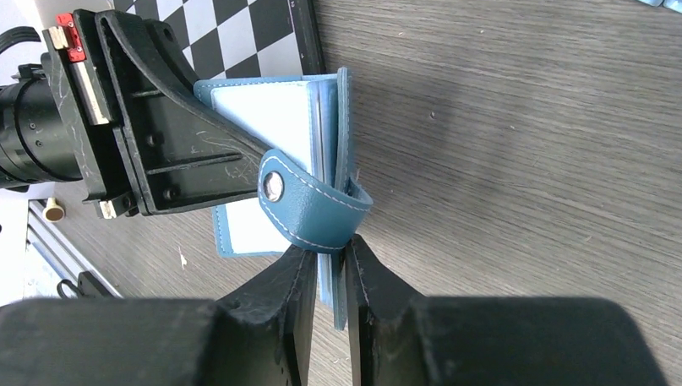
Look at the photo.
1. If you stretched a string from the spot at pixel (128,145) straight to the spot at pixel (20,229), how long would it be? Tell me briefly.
Close to 60.3cm.
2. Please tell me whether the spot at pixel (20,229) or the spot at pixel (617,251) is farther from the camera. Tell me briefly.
The more distant is the spot at pixel (20,229).
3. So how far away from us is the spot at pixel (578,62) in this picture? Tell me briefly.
Looks like 17.6cm.
